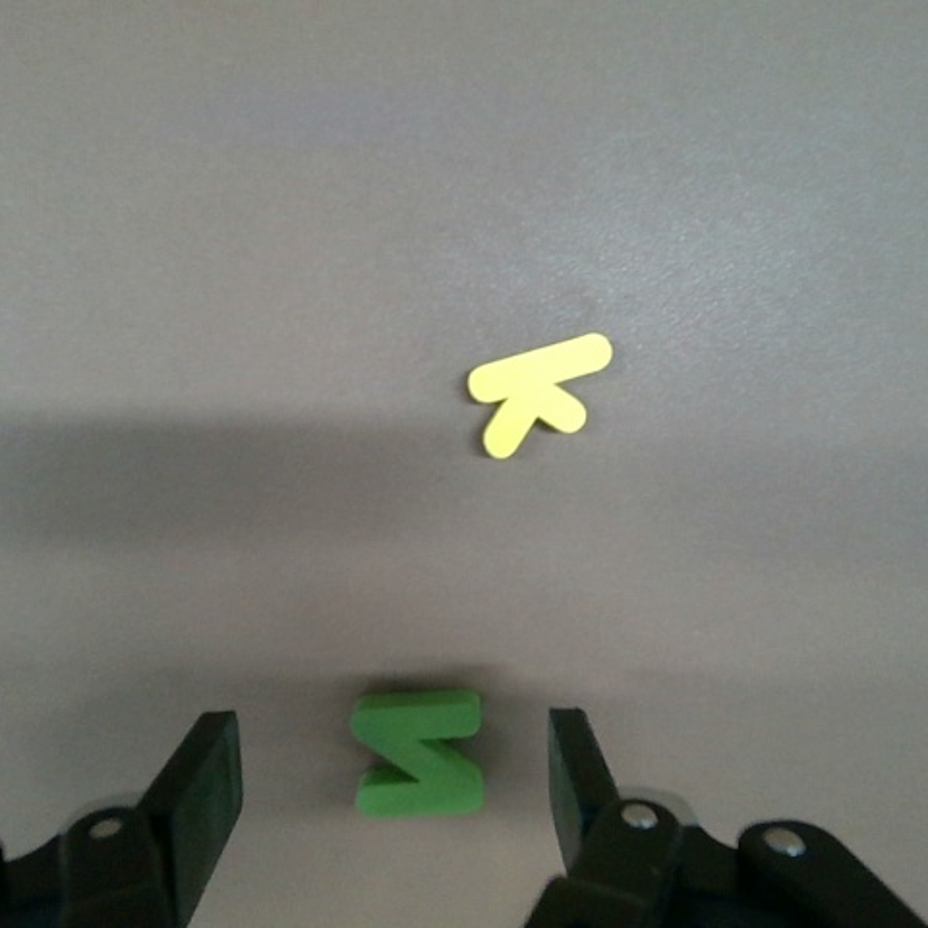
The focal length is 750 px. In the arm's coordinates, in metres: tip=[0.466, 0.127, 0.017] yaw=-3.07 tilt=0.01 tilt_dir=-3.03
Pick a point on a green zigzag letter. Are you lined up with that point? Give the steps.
Green zigzag letter: at (422, 749)
Where the gripper would land: (396, 706)
Gap right in the picture ≈ 0.006 m
Gap up in the picture ≈ -0.011 m
Picture right, in the arm's axes = (cos(yaw), sin(yaw)) = (cos(-3.07), sin(-3.07)) = (-0.997, -0.072)
Picture up, in the arm's axes = (-sin(yaw), cos(yaw)) = (0.072, -0.997)
Move = gap right * picture right + gap up * picture up = 0.006 * (-0.997, -0.072) + (-0.011) * (0.072, -0.997) = (-0.007, 0.011) m
Goal = tip + move = (0.466, 0.127) + (-0.007, 0.011) = (0.459, 0.138) m
Length of the move = sqrt((-0.007)^2 + 0.011^2) = 0.013 m
Lined up (within 0.02 m)? 0.013 < 0.02, so yes
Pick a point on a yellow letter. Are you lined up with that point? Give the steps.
Yellow letter: at (542, 393)
Where the gripper would land: (396, 706)
Gap right in the picture ≈ 0.035 m
Gap up in the picture ≈ 0.075 m
Picture right, in the arm's axes = (cos(yaw), sin(yaw)) = (cos(-3.07), sin(-3.07)) = (-0.997, -0.072)
Picture up, in the arm's axes = (-sin(yaw), cos(yaw)) = (0.072, -0.997)
Move = gap right * picture right + gap up * picture up = 0.035 * (-0.997, -0.072) + 0.075 * (0.072, -0.997) = (-0.029, -0.077) m
Goal = tip + move = (0.466, 0.127) + (-0.029, -0.077) = (0.437, 0.050) m
Length of the move = sqrt((-0.029)^2 + (-0.077)^2) = 0.082 m
Lined up (within 0.02 m)? 0.082 >= 0.02, so no
